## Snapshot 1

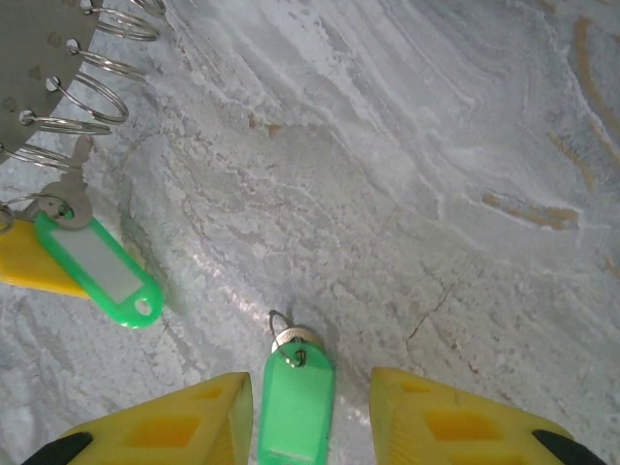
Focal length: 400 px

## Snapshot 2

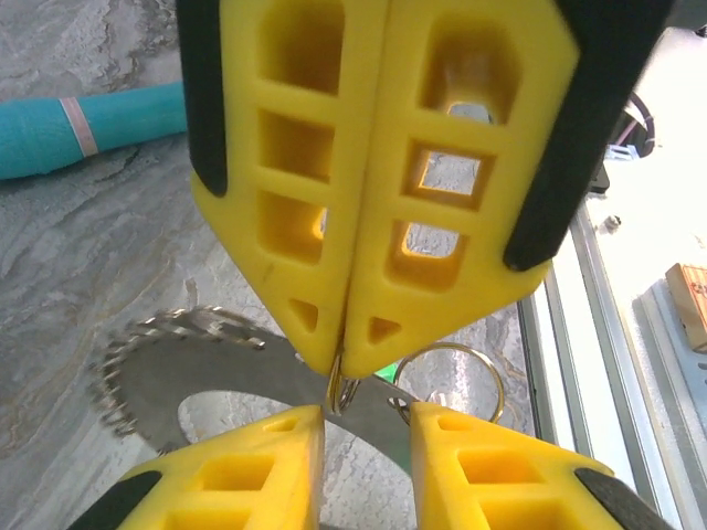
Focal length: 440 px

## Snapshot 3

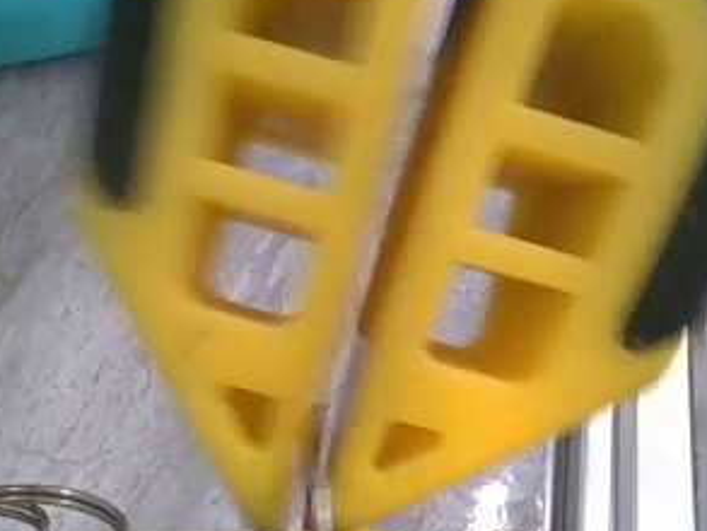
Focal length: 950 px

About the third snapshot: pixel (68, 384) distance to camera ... 30.0 cm
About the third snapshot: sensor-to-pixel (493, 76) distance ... 7.5 cm
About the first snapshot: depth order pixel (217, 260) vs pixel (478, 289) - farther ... Pixel (217, 260)
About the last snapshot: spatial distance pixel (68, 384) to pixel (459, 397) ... 23.8 cm
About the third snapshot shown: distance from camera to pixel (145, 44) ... 7.6 cm
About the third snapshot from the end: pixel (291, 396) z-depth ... 12.4 cm
